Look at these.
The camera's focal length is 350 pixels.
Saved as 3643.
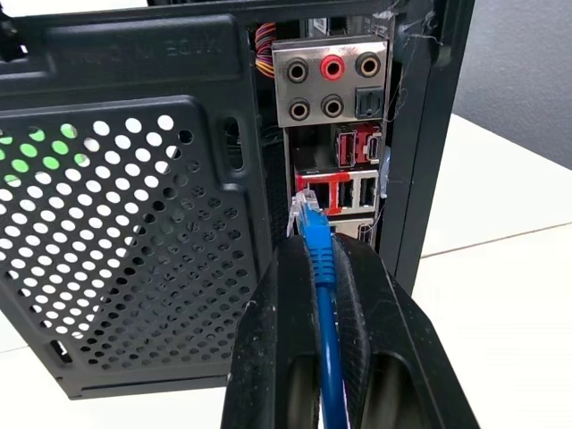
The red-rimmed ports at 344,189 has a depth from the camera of 144 millimeters.
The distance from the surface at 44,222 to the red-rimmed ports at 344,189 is 118 millimeters.
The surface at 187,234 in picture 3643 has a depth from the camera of 145 millimeters.
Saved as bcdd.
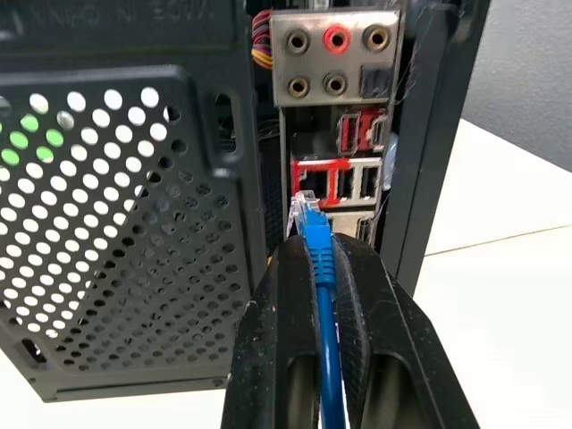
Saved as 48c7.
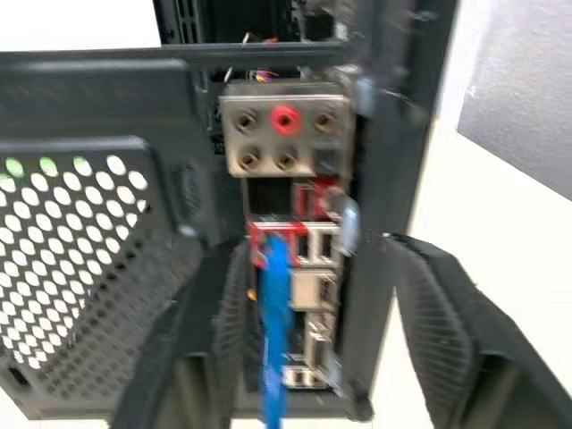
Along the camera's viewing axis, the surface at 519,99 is 579 millimeters out.
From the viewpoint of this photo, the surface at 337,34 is 99 millimeters away.
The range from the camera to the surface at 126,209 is 122 millimeters.
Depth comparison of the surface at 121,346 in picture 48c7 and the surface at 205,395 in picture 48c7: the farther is the surface at 121,346 in picture 48c7.
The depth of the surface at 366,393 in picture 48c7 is 189 millimeters.
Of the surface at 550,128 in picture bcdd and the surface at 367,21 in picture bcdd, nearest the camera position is the surface at 367,21 in picture bcdd.
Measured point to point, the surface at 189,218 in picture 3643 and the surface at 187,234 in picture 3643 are 8 millimeters apart.
